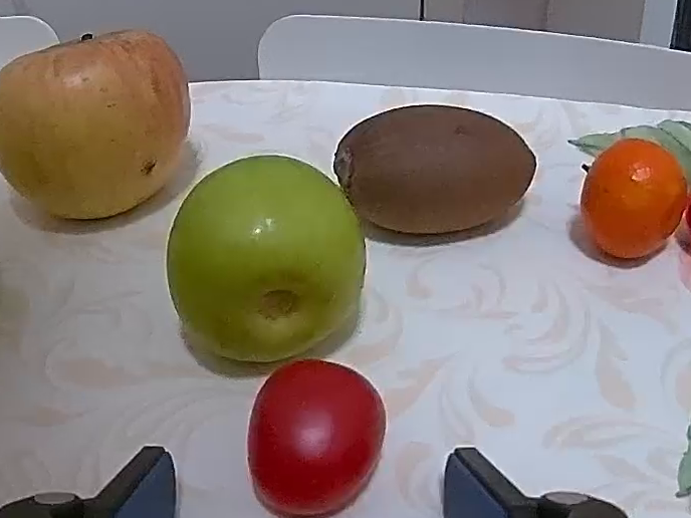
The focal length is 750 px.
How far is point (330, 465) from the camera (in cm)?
15.4
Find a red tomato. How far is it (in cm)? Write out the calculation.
Pixel: (314, 438)
Opposite edges: (248, 429), (380, 454)
Apparent span = sqrt((380 - 248)^2 + (454 - 429)^2) = 134 px
True span ≈ 2.9 cm
Distance = focal length * true span / apparent span = 750 * 2.9 / 134 = 16.2 cm
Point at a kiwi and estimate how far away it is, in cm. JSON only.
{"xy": [435, 168], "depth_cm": 22.7}
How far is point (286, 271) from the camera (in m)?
0.178
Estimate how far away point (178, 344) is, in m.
0.212
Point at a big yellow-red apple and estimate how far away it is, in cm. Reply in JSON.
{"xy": [89, 125], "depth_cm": 23.0}
